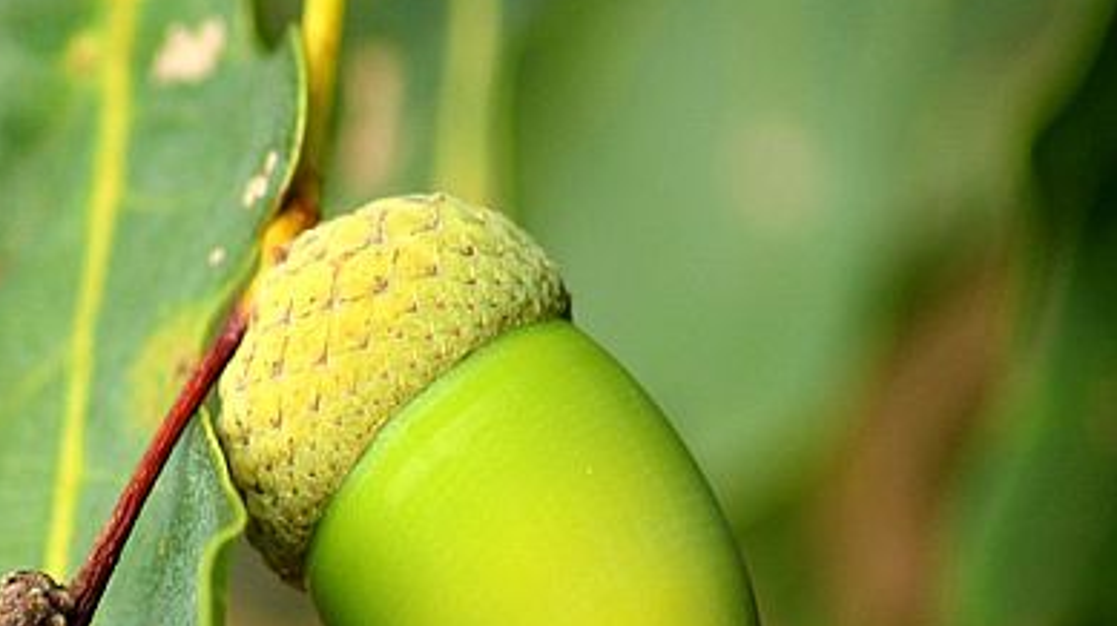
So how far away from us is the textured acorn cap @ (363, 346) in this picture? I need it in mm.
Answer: 142mm.
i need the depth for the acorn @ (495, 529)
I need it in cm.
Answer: 13.6cm.
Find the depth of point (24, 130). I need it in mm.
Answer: 177mm.
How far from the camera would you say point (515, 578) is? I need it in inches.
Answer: 5.3in.
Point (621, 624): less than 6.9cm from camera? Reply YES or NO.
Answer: NO.
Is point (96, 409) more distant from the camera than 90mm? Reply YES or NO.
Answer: YES.
